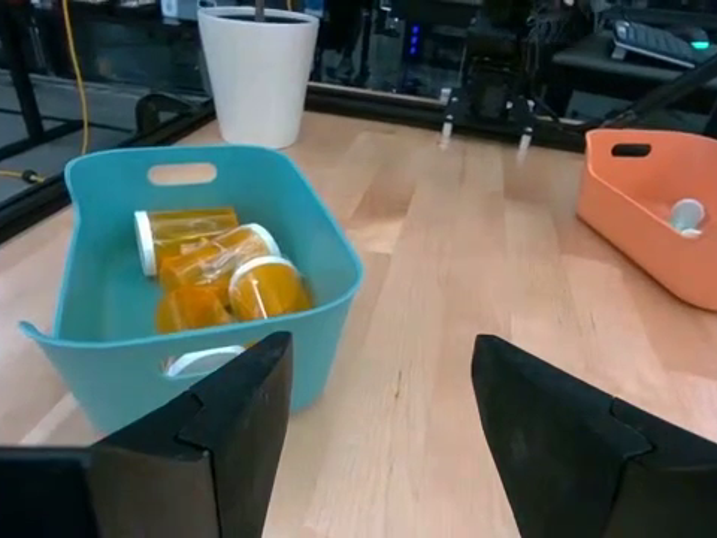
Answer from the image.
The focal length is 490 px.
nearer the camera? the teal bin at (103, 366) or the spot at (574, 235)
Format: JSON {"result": "teal bin at (103, 366)"}
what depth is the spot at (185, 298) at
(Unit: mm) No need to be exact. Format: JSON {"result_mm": 285}
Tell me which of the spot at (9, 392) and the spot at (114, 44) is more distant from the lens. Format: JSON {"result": "spot at (114, 44)"}
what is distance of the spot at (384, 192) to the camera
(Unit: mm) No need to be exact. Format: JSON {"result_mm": 525}
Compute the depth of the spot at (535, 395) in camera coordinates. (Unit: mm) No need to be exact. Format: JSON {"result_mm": 78}
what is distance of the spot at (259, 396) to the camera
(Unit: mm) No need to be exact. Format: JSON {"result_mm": 78}
